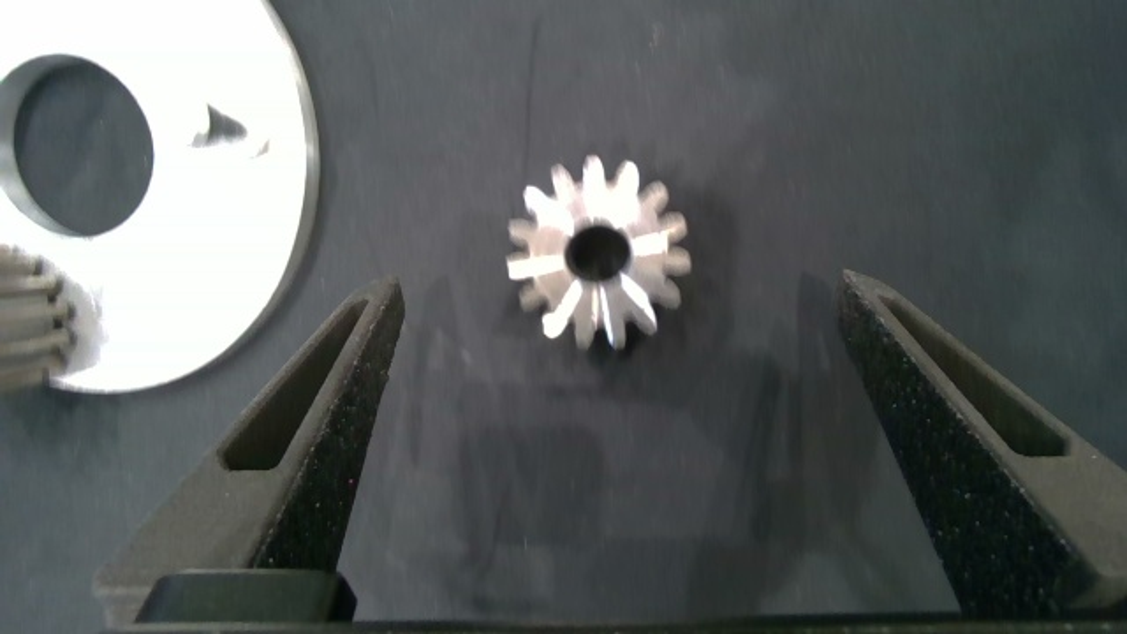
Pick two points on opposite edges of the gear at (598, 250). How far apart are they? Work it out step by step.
Physical size ≈ 3.9 cm
Edge pixels: (598, 161), (598, 328)
Size in pixels = 328 − 161 = 167 px
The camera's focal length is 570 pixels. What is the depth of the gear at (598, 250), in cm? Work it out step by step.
Depth = focal length × physical size / size in pixels = 570 × 3.9 / 167 = 13.3 cm
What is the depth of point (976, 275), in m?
0.147
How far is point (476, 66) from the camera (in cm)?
15.3
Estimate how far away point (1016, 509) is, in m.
0.073
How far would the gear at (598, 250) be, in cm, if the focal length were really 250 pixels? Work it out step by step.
Depth = focal length × physical size / size in pixels = 250 × 3.9 / 167 = 5.8 cm
